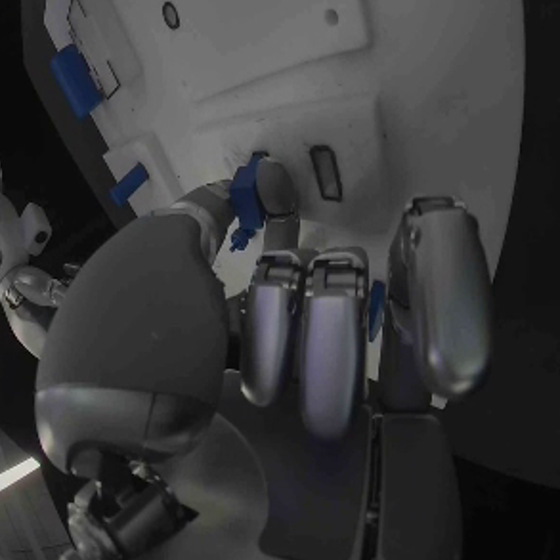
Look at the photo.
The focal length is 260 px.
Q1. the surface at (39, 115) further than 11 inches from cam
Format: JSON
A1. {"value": true}

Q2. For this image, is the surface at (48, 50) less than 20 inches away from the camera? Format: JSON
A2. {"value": true}

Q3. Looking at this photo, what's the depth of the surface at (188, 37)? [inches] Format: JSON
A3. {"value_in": 3.8}

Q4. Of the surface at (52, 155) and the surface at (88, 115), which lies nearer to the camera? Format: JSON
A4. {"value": "surface at (88, 115)"}

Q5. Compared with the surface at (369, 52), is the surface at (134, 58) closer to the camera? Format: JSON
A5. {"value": false}

